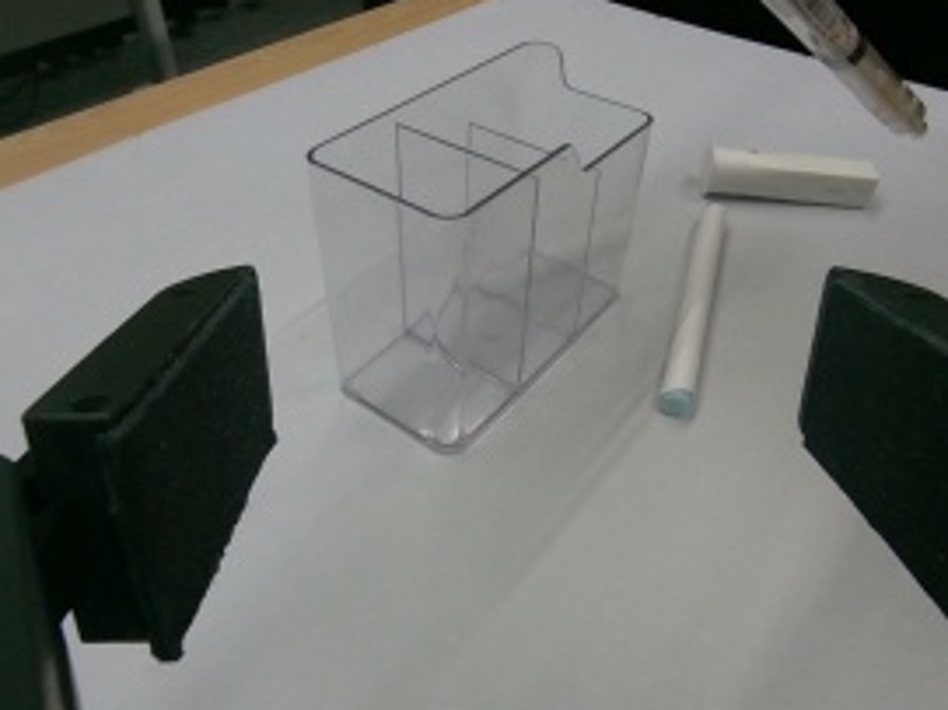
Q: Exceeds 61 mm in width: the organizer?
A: yes
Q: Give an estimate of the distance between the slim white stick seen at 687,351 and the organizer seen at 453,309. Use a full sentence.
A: A straight line from the slim white stick seen at 687,351 to the organizer seen at 453,309 would be 117 mm long.
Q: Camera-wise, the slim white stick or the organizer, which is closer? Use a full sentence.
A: In this photo, of the slim white stick and the organizer, the one closer to the camera is the organizer.
